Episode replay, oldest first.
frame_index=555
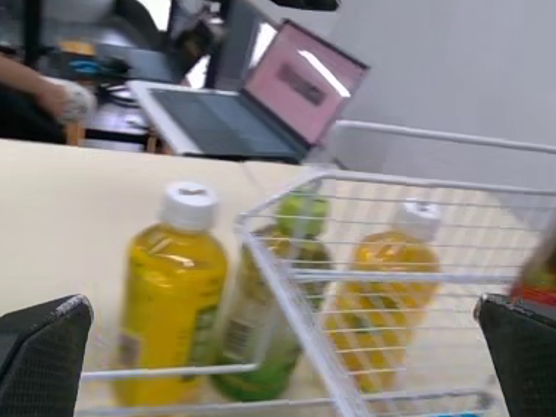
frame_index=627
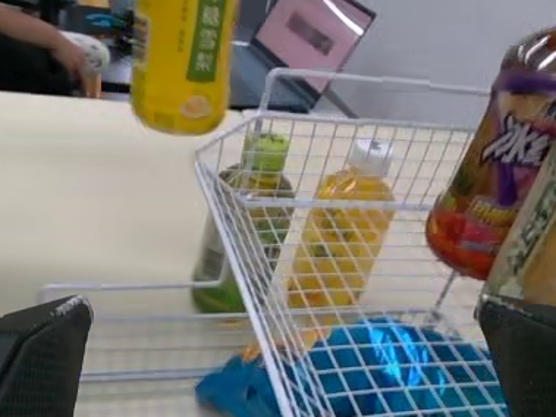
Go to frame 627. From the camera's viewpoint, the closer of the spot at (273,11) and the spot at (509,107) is the spot at (509,107).
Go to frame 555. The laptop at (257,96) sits 132.5 cm from the camera.
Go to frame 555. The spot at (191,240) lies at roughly 34.8 cm from the camera.
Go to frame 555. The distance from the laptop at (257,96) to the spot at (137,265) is 102.0 cm.
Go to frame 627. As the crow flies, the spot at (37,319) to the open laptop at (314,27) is 127.1 cm.
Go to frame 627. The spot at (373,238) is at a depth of 45.1 cm.
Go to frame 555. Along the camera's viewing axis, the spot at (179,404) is 39.0 cm out.
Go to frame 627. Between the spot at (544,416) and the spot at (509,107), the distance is 22.8 cm.
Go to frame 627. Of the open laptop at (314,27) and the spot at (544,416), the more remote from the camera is the open laptop at (314,27).
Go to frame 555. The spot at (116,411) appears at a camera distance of 37.7 cm.
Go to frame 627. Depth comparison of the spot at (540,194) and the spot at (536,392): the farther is the spot at (540,194).
